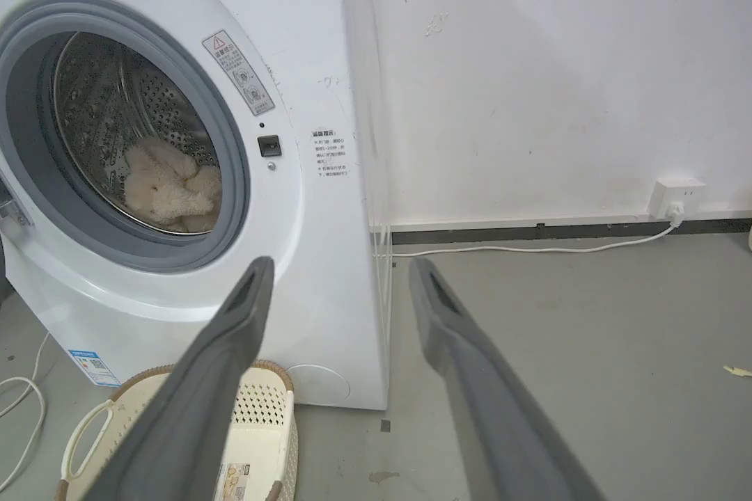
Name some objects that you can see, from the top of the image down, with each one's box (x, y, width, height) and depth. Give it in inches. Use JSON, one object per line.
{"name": "beige plush toy", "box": [125, 137, 90, 88], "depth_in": 23.5}
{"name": "beige plush toy", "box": [182, 165, 40, 67], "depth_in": 25.4}
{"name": "white wall socket", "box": [648, 177, 58, 42], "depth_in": 29.9}
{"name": "beige plastic laundry basket", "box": [55, 361, 243, 140], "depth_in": 21.8}

